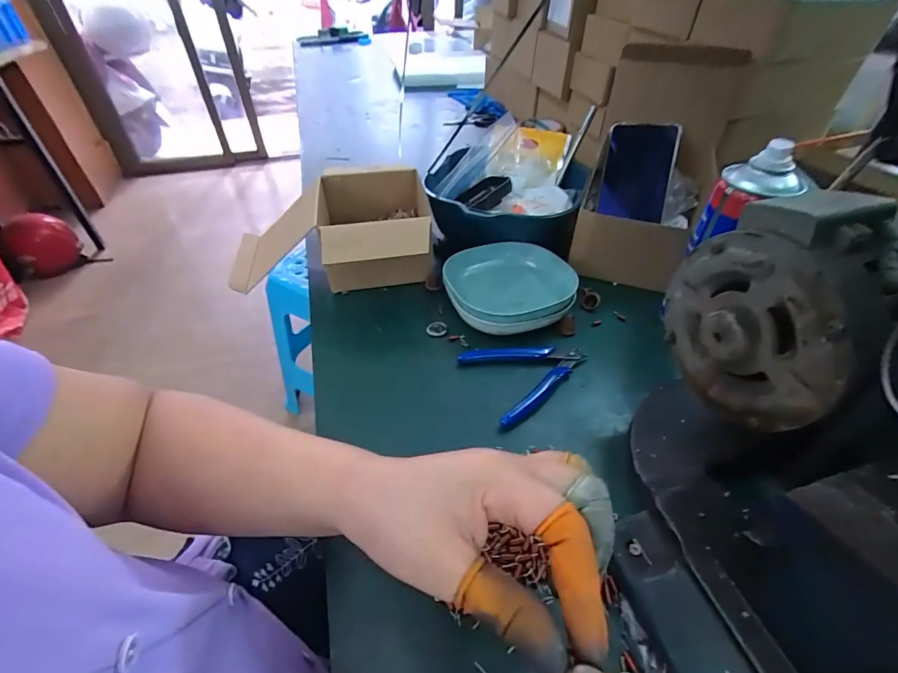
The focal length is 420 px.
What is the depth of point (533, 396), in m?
0.392
